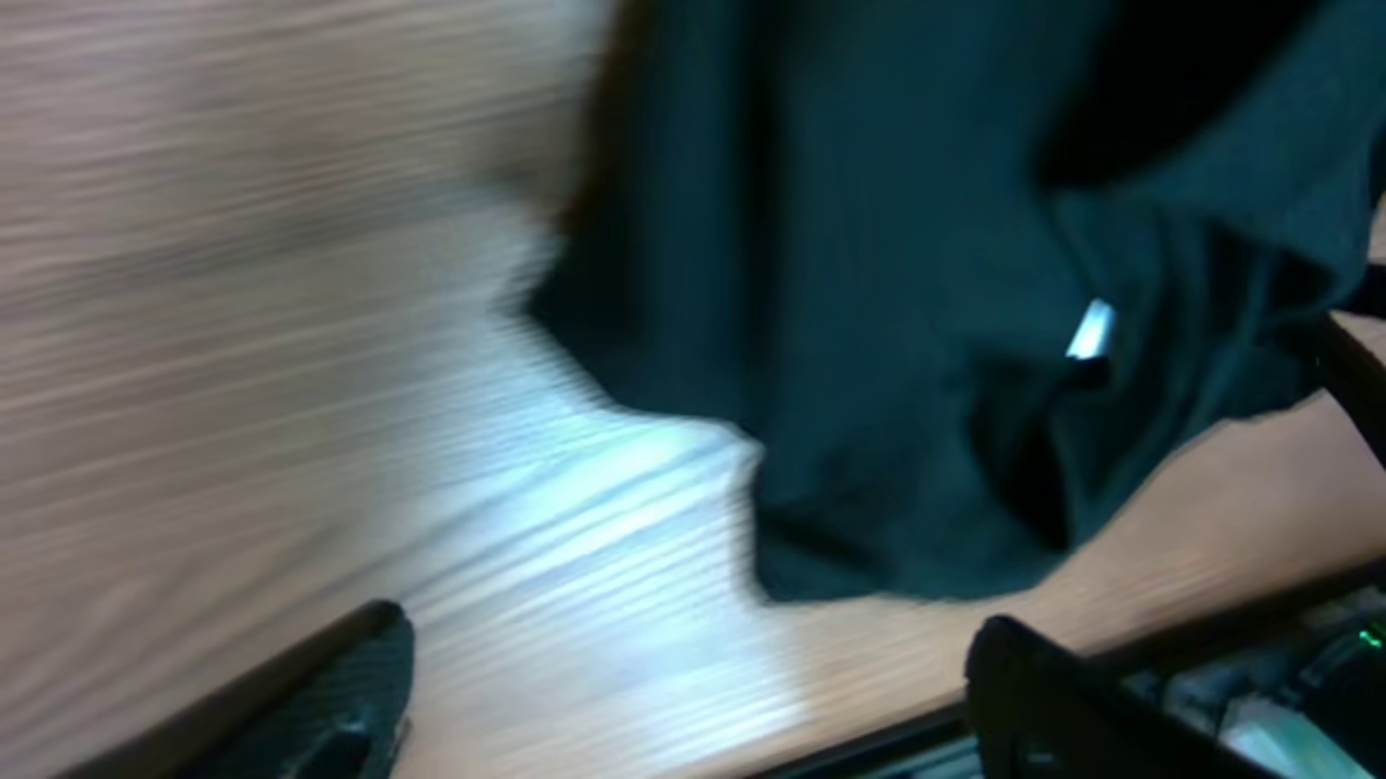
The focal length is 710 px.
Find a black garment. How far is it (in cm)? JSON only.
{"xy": [901, 174], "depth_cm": 19.7}
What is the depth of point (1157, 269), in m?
0.222
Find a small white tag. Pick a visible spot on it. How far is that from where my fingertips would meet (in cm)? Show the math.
Where the fingertips would meet: pixel (689, 640), depth: about 9.5 cm
Small white tag: pixel (1094, 327), depth: about 23.2 cm
Forward = object depth - fingertip depth = 23.2 - 9.5 = 13.7 cm
Right of the fingertips: about 13.3 cm
Down from the fingertips: about -5.5 cm
Total distance = sqrt(forward^2 + right^2 + down^2) = sqrt(13.7^2 + 13.3^2 + (-5.5)^2) = 19.9 cm
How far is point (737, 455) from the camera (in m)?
0.243
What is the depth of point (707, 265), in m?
0.196
